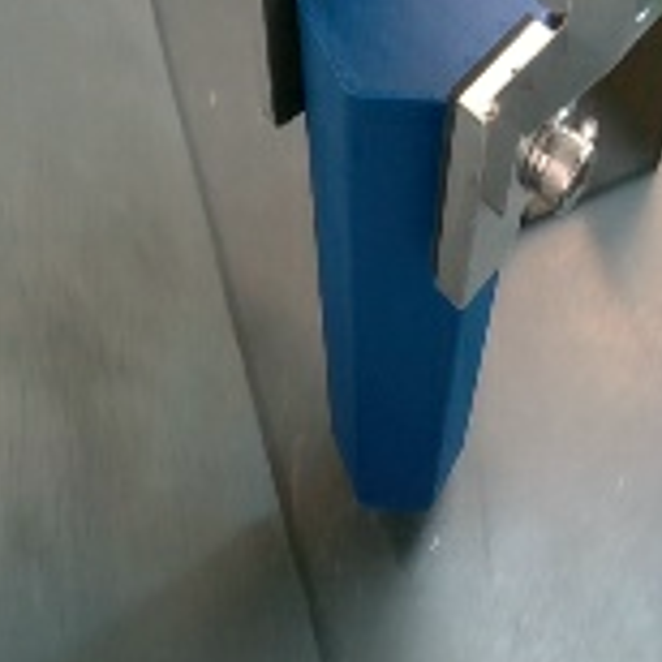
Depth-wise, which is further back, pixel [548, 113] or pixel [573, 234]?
The farther one is pixel [573, 234].
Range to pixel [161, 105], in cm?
35.4 cm or so.
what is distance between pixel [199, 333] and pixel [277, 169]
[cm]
Roughly 10.0 cm in a straight line.
